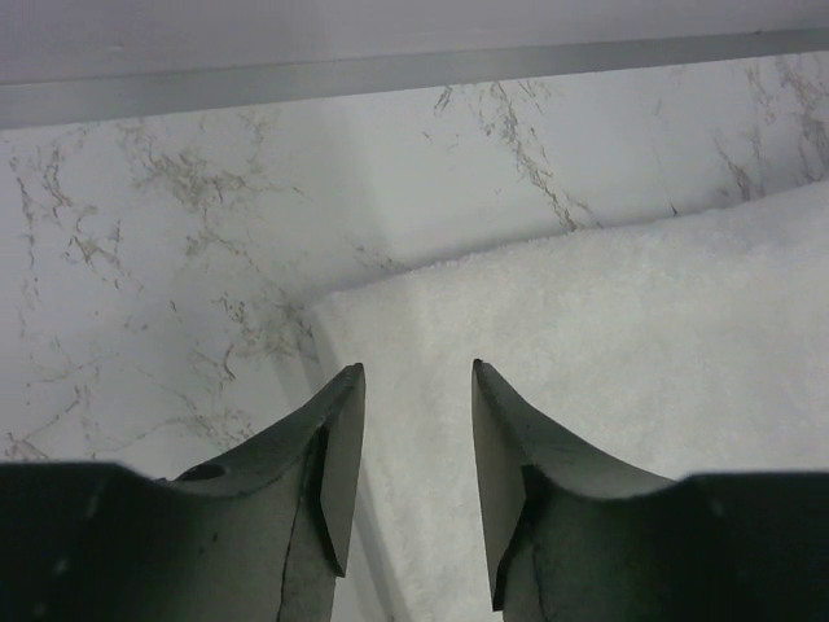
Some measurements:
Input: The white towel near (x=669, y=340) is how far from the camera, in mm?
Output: ~288 millimetres
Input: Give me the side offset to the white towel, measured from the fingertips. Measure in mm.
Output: Right: 143 millimetres
